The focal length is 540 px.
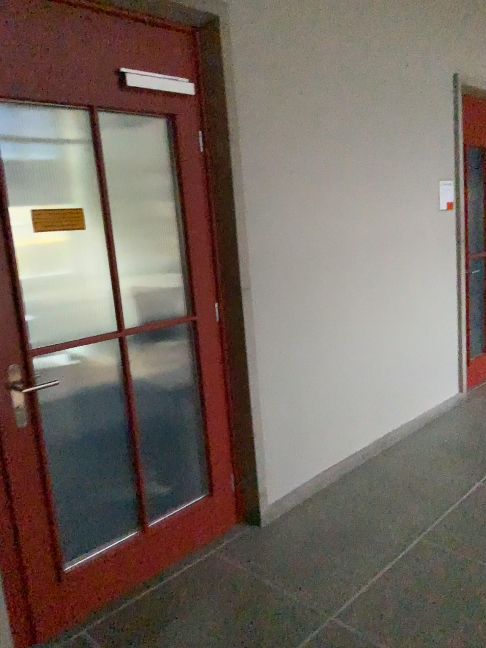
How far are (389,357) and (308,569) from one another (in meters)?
1.66

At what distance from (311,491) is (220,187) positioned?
67.4 inches

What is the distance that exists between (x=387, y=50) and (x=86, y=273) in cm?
244

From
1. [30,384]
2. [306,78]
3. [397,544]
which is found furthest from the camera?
[306,78]

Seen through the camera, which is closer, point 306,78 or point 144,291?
point 144,291

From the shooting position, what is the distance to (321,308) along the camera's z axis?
302cm

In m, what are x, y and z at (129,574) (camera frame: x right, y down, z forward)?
(-0.48, 1.10, 2.28)

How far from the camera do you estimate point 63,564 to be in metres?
2.06

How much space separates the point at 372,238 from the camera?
3.34m

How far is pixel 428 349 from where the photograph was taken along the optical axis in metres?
3.97

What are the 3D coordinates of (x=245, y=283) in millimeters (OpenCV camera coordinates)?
(17, -159, 2553)

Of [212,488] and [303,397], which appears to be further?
[303,397]

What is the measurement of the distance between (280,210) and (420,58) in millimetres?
1773

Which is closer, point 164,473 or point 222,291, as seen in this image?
point 222,291

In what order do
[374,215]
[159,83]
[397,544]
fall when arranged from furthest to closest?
[374,215]
[397,544]
[159,83]

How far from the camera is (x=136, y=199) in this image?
2.21 meters

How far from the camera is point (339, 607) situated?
208 cm

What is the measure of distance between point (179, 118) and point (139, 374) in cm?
123

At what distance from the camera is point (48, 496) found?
2008 millimetres

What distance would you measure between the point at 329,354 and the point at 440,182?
1.78 meters

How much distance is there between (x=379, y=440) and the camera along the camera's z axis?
353 cm

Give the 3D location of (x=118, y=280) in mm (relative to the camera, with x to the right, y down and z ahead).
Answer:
(-497, -145, 2172)

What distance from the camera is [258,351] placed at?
105 inches
